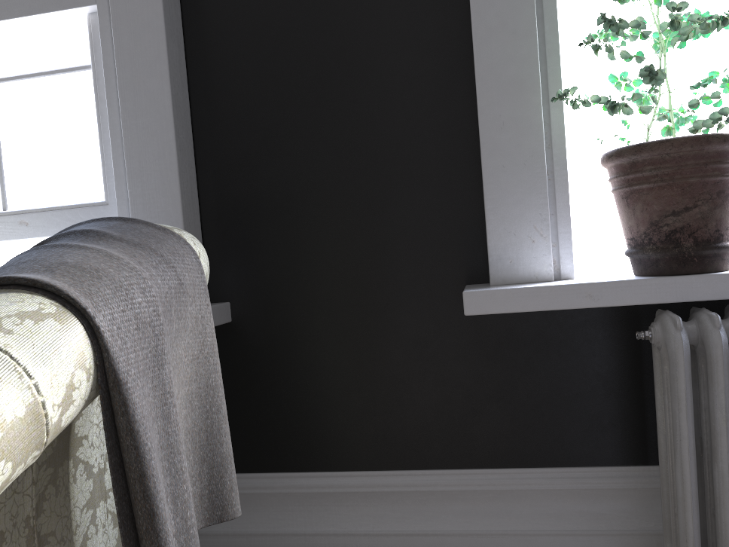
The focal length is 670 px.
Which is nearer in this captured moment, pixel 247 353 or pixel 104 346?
pixel 104 346

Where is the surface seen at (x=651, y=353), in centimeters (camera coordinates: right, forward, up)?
(86, 200, -24)

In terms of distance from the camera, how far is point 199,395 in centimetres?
116

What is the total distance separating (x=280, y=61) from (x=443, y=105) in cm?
55

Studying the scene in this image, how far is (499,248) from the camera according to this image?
193 centimetres

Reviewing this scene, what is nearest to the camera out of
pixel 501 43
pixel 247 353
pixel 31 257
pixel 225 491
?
pixel 31 257

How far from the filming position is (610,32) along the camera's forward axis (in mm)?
1917

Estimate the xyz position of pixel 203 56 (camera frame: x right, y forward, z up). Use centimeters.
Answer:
(-53, 222, 71)

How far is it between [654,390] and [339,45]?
140 cm

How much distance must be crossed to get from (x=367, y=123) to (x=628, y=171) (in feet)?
2.63

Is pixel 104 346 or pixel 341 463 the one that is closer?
pixel 104 346

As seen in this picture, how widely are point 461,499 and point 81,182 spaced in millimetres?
1641

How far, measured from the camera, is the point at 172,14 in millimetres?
2152

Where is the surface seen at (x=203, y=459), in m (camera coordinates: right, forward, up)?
(-0.28, 1.16, -0.33)

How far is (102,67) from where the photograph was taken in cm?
222

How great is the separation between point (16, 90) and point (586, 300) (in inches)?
78.5

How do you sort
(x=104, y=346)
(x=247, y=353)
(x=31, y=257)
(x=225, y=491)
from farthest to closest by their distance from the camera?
1. (x=247, y=353)
2. (x=225, y=491)
3. (x=31, y=257)
4. (x=104, y=346)

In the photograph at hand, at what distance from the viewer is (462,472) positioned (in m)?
2.11

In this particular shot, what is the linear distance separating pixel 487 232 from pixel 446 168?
28 cm

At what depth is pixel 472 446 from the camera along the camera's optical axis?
2106 millimetres

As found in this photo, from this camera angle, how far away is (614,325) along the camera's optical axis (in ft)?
6.62

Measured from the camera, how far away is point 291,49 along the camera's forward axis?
85.1 inches

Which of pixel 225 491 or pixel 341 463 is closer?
pixel 225 491
